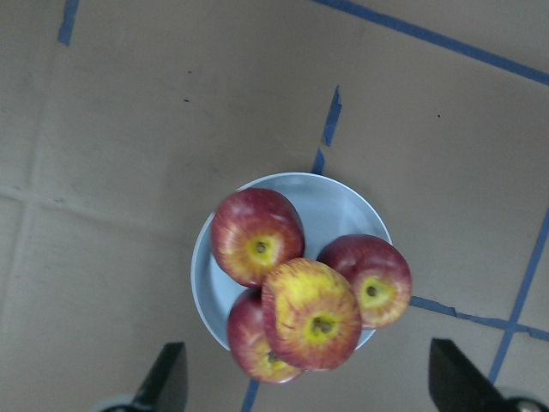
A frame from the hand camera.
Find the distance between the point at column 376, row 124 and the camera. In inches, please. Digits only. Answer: 14
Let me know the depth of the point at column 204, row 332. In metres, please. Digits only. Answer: 0.37
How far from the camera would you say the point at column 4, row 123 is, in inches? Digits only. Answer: 13
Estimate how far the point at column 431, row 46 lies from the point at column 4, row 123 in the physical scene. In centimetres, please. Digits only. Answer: 37
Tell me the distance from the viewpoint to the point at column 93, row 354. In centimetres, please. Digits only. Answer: 37
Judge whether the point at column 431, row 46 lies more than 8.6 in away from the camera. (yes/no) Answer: Yes
